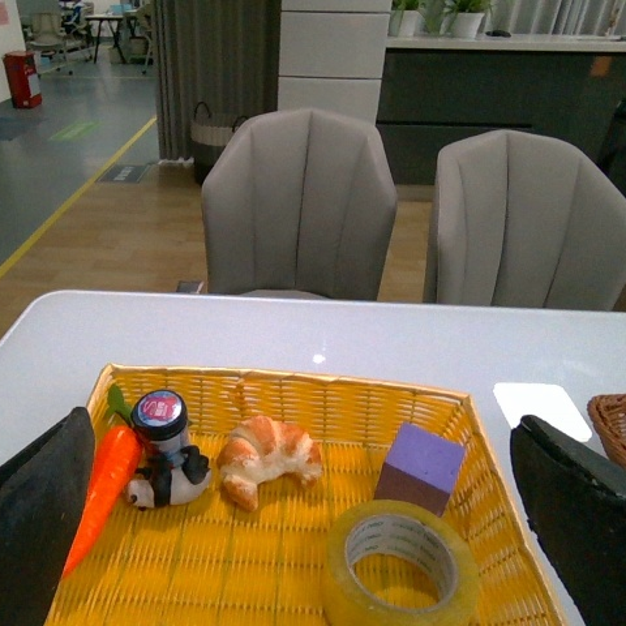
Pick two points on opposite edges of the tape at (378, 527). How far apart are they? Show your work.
Physical span ≈ 10.7 cm
Edge pixels: (326, 562), (474, 562)
Span in the image = 474 - 326 = 148 px
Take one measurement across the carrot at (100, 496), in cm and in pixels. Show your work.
Physical span ≈ 12.5 cm
Edge pixels: (67, 574), (129, 429)
Span in the image = √((129 - 67)² + (574 - 429)²) = 158 px
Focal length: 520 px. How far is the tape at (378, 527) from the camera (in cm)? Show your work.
Depth = focal length · physical span / span in the image = 520 · 10.7 / 148 = 37.6 cm
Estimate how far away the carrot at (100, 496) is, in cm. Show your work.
Depth = focal length · physical span / span in the image = 520 · 12.5 / 158 = 41.1 cm
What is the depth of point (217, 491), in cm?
48.9
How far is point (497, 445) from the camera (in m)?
0.550
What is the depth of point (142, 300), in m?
0.831
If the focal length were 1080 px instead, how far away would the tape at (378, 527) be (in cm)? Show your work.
Depth = focal length · physical span / span in the image = 1080 · 10.7 / 148 = 78.1 cm
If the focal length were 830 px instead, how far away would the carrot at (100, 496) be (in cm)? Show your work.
Depth = focal length · physical span / span in the image = 830 · 12.5 / 158 = 65.7 cm
